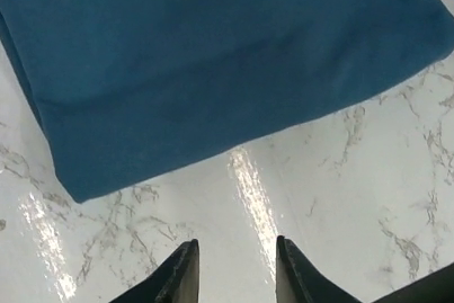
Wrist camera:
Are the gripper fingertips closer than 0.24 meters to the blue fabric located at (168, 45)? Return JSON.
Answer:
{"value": true}
